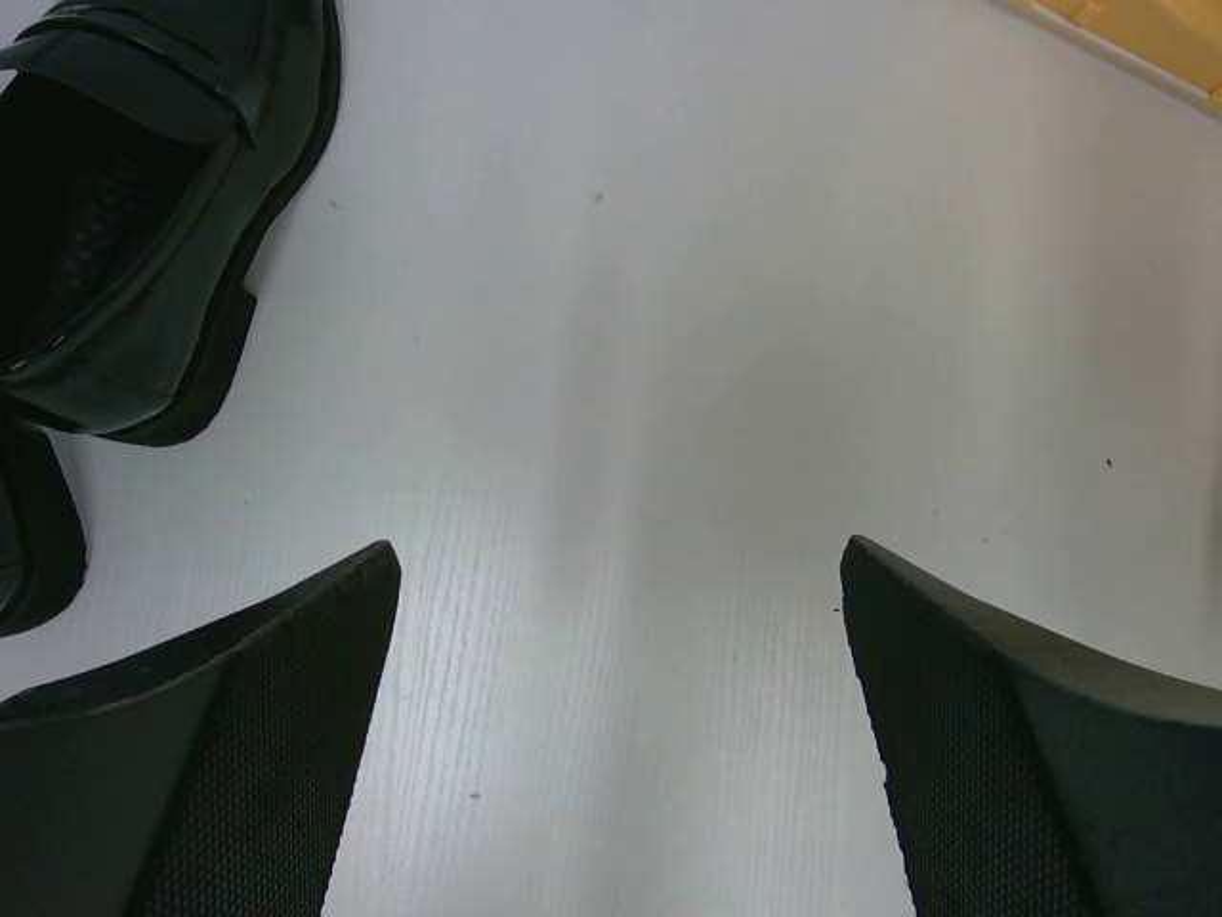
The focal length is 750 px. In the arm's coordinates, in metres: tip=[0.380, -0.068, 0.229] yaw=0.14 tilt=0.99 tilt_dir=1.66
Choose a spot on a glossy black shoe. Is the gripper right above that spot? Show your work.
Glossy black shoe: pixel (167, 123)
Where the gripper would land: (587, 547)
Offset right in the picture ≈ -0.161 m
Offset up in the picture ≈ 0.160 m
Picture right, in the arm's axes = (cos(yaw), sin(yaw)) = (cos(0.14), sin(0.14)) = (0.990, 0.140)
Picture up, in the arm's axes = (-sin(yaw), cos(yaw)) = (-0.140, 0.990)
Move = offset right * picture right + offset up * picture up = -0.161 * (0.990, 0.140) + 0.160 * (-0.140, 0.990) = (-0.182, 0.136) m
Goal = tip + move = (0.380, -0.068) + (-0.182, 0.136) = (0.198, 0.068) m
Distance to move = sqrt((-0.182)^2 + 0.136^2) = 0.227 m
Lined up (within 0.02 m)? 0.227 >= 0.02, so no
